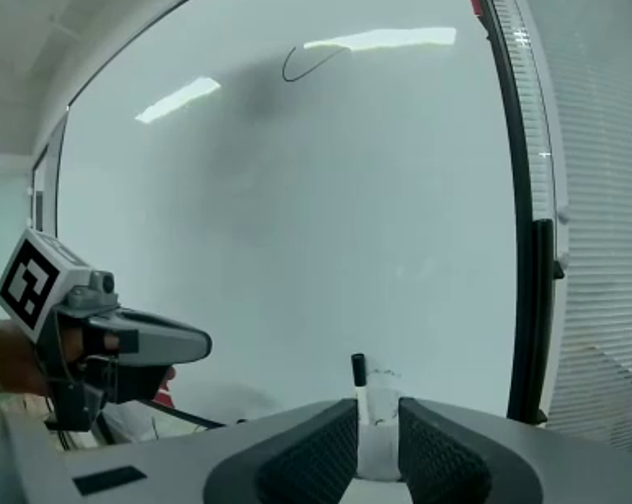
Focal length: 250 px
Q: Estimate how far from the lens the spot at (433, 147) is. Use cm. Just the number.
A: 24.5
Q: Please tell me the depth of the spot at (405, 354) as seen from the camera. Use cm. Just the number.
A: 26.2
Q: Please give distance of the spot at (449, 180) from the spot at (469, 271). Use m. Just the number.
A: 0.105
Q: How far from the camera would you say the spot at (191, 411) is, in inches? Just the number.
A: 16.9
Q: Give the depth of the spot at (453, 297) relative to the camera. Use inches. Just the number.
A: 9.4
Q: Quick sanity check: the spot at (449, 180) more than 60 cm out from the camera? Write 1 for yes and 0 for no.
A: 0
